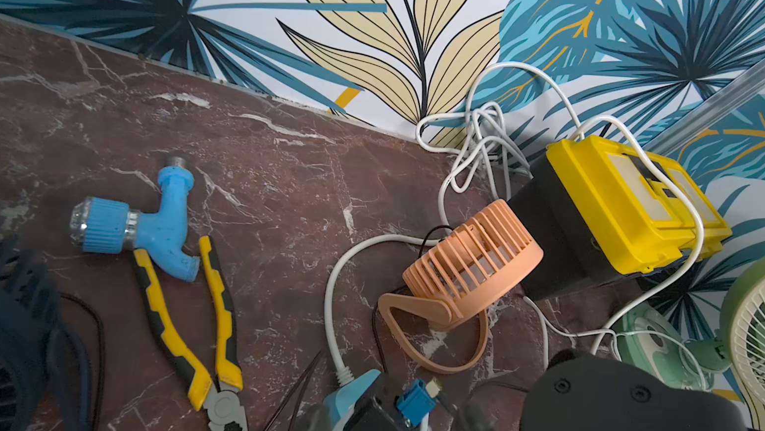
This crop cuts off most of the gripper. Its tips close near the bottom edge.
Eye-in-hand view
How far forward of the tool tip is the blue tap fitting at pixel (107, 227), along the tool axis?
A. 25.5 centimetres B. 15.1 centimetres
B.
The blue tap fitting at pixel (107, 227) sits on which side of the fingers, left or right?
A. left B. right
A.
